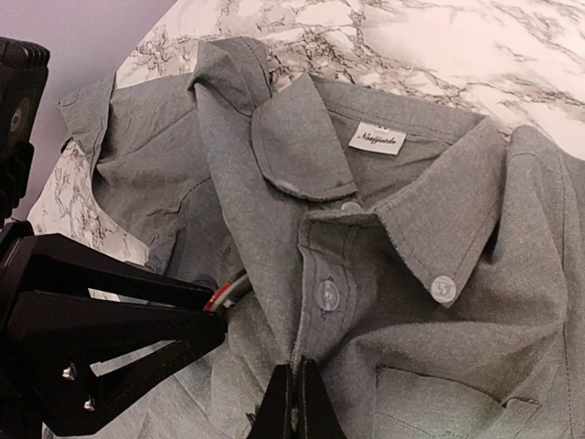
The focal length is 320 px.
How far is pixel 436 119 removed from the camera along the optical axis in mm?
181

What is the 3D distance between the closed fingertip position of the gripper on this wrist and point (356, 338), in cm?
5.1

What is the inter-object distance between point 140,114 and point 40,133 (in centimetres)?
22.5

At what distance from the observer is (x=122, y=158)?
28.9 cm

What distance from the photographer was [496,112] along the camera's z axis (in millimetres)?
173

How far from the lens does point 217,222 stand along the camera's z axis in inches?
8.69

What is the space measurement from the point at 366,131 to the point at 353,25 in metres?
0.120

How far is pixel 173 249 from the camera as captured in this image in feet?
0.762

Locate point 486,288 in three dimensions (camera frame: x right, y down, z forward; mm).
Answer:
(96, 34, 127)

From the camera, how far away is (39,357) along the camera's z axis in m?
0.069

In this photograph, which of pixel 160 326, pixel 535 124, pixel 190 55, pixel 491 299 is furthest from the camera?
pixel 190 55

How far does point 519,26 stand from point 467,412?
282 millimetres

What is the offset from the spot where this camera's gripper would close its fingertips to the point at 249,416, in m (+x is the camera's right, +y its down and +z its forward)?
(-0.021, 0.060, 0.059)

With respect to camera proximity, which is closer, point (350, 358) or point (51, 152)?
point (350, 358)

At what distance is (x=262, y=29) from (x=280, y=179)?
0.647 ft

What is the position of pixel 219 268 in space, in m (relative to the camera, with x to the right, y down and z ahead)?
(-0.044, 0.035, 0.209)

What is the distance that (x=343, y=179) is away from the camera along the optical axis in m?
0.178

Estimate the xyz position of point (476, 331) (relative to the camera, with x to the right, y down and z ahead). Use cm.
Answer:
(8.6, 5.1, 11.7)

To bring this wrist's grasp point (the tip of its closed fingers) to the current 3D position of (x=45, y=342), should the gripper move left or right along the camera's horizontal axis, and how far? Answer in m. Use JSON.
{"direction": "left", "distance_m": 0.072}

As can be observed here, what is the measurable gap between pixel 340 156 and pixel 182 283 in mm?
113

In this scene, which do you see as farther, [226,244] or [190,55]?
[190,55]

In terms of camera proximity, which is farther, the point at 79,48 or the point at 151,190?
the point at 79,48

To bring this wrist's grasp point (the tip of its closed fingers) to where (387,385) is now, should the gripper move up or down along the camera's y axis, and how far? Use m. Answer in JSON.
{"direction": "down", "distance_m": 0.028}

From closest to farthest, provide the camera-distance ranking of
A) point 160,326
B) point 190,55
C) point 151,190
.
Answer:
point 160,326 → point 151,190 → point 190,55

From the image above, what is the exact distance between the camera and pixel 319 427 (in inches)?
2.33

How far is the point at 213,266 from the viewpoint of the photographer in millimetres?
212

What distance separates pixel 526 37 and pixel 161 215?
13.37 inches
